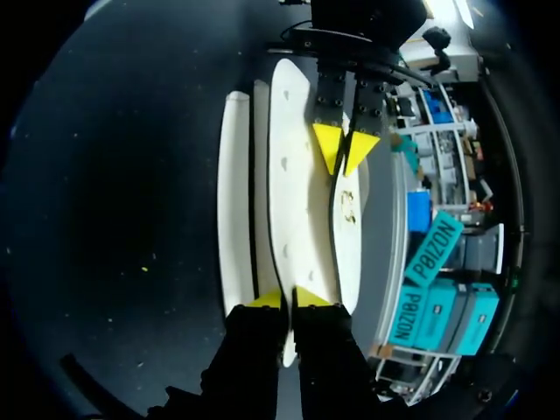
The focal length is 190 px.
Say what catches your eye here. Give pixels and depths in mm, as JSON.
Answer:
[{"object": "bag", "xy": [293, 201], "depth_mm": 111}]

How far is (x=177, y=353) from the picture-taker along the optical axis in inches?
3.45

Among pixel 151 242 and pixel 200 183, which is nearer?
pixel 151 242

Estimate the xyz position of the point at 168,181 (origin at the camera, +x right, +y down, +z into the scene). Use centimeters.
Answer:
(-7.4, -2.2, 9.4)

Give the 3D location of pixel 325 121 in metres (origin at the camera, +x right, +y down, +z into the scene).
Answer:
(0.027, -0.071, 0.121)

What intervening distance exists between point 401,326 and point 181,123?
1118 millimetres

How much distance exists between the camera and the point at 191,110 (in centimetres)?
10.0

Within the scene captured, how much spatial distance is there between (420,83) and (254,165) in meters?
0.155

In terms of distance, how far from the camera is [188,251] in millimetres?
104

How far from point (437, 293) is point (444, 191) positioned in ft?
6.150

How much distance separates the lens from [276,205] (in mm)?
99

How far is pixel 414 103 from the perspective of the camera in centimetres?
216.2

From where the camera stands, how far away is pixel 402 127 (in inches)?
91.17

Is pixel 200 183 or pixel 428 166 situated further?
pixel 428 166

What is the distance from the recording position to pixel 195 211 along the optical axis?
10.8 centimetres

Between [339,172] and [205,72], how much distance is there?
13.7cm

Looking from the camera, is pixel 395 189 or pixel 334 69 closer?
pixel 334 69

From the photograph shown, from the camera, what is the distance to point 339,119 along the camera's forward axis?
0.120 metres
